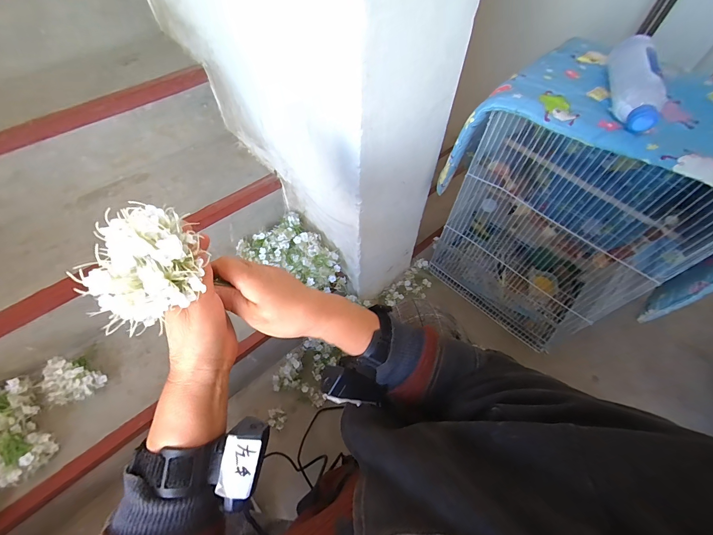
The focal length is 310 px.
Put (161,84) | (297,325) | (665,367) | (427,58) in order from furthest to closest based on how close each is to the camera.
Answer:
(665,367) > (161,84) > (427,58) > (297,325)

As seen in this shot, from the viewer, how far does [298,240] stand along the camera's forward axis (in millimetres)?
756

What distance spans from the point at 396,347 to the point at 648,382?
1.005m

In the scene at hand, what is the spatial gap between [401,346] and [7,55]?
3.520ft

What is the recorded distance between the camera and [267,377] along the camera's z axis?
854 mm

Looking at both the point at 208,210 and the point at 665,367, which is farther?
the point at 665,367

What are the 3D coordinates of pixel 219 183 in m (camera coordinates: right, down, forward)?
(-0.350, -0.213, 0.782)

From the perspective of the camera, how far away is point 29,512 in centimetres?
59.6

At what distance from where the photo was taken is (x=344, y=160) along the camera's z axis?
0.511m

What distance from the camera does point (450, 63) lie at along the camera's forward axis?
1.597ft

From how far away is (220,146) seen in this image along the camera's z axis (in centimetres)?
86.0

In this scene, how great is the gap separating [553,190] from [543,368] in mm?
528

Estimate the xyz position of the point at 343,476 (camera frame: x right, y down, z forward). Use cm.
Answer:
(-1.7, 26.6, 39.2)

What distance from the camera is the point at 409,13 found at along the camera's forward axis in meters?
0.375

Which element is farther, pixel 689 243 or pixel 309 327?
pixel 689 243

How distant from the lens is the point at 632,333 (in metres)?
0.888

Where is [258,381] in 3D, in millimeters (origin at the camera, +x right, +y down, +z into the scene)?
(-270, 314, 845)

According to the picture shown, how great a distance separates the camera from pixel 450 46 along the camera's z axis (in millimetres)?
461

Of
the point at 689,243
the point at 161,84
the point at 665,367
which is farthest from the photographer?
the point at 665,367

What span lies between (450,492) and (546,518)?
56 millimetres

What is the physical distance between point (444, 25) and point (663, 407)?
1.137 metres

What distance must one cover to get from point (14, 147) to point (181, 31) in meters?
0.446

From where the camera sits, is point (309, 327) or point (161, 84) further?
point (161, 84)
